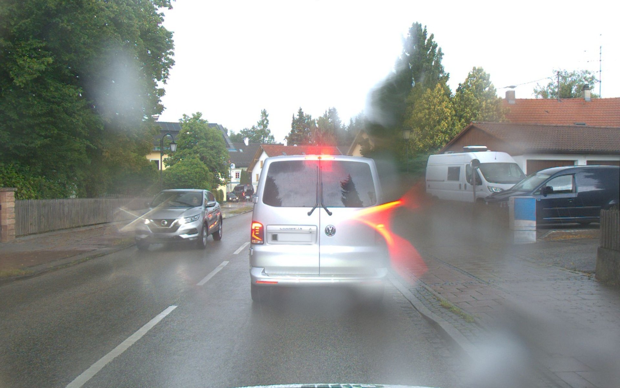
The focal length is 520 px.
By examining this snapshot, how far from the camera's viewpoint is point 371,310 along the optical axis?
646cm

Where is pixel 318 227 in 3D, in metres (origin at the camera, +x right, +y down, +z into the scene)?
(0.04, 0.44, 6.51)

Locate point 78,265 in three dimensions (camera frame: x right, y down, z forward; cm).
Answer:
(-503, 152, 1110)

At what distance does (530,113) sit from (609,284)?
101 ft

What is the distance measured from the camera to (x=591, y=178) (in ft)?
49.4

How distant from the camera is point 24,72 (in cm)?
1358

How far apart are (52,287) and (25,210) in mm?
8261

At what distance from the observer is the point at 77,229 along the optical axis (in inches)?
744

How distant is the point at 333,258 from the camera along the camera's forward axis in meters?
6.50

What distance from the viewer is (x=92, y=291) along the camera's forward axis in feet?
26.6

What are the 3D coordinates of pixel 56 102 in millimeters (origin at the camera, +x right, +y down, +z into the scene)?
(-7332, -2394, 14767)

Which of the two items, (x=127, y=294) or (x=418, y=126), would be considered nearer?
(x=127, y=294)

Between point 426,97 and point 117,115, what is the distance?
52.7ft

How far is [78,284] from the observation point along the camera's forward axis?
872cm

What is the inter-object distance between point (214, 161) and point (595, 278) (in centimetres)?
4651

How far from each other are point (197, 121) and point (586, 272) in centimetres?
4780

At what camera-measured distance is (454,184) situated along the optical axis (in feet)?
67.9

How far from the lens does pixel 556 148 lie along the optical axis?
67.9 feet

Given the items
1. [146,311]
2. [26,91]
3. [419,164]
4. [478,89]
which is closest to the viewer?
[146,311]

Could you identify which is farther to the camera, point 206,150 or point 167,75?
point 206,150

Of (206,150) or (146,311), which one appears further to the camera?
(206,150)

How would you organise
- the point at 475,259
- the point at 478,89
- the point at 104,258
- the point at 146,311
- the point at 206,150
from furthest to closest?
1. the point at 206,150
2. the point at 478,89
3. the point at 104,258
4. the point at 475,259
5. the point at 146,311

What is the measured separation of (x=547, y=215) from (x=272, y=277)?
11172mm
